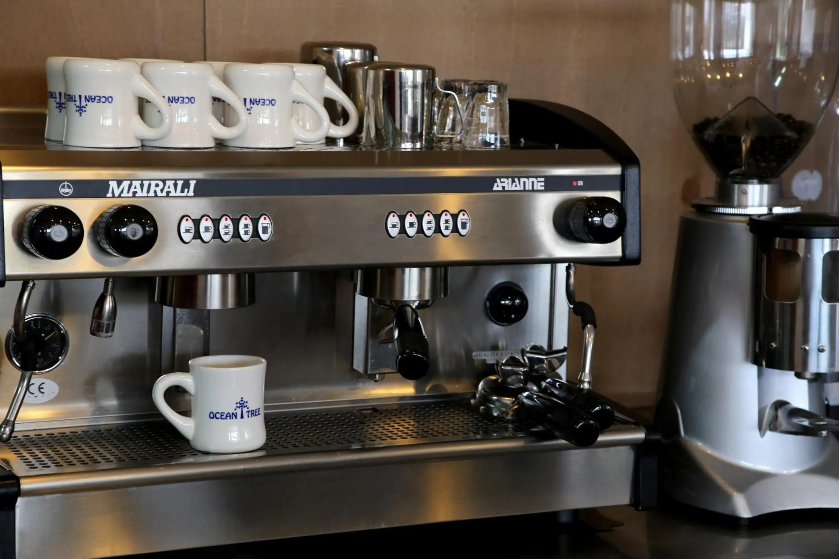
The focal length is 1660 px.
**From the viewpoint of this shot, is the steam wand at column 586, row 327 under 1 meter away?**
No

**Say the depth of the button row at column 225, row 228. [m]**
1.78

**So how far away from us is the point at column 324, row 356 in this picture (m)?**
2.03

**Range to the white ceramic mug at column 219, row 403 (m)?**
1.83

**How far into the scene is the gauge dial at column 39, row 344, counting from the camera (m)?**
1.87

